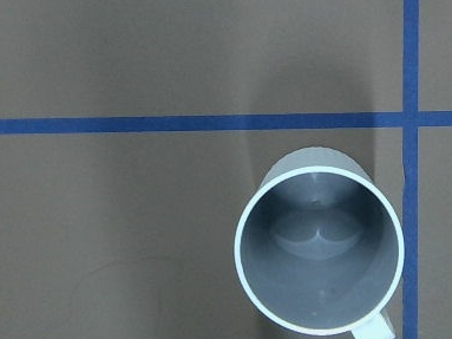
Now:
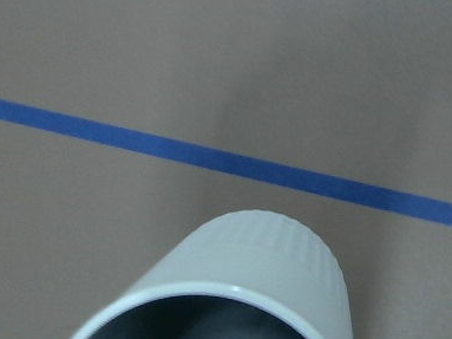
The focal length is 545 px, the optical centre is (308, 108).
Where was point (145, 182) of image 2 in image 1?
[128, 149]
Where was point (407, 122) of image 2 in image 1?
[302, 65]
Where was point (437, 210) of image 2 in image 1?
[334, 119]
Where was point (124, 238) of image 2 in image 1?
[121, 192]
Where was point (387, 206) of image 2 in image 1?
[301, 124]
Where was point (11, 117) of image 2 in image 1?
[12, 126]
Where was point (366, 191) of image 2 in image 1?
[285, 118]
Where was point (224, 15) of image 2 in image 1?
[159, 18]
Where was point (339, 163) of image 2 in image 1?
[262, 103]
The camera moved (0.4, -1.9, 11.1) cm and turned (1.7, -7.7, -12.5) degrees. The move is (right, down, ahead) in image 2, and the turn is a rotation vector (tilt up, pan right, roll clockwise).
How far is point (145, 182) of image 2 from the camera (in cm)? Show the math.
In image 1: (128, 149)
Lens distortion: small
Corrected for the turn = (128, 149) rotated by (-1.7, 7.7, 12.5) degrees = (199, 133)
Shift in x = 199 − 145 = 54 px
Pixels from centre = 199 − 308 = -109 px
Depth = (focal length × move right − pixels from centre × move ahead) ÷ shift = (545 × 0.4 − (-109) × 11.1) ÷ 54 = (218 − (-1209.9)) ÷ 54 = 1427.9 ÷ 54 = 26.4 cm
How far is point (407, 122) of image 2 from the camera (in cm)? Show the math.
In image 1: (302, 65)
Lens distortion: small
Corrected for the turn = (302, 65) rotated by (-1.7, 7.7, 12.5) degrees = (383, 89)
Shift in y = 89 − 122 = -33 px
Pixels from centre = 89 − 108 = -19 px
Depth = (focal length × move down − pixels from centre × move ahead) ÷ shift = (545 × (-1.9) − (-19) × 11.1) ÷ (-33) = (-1035.5 − (-210.9)) ÷ (-33) = -824.6 ÷ (-33) = 25.0 cm
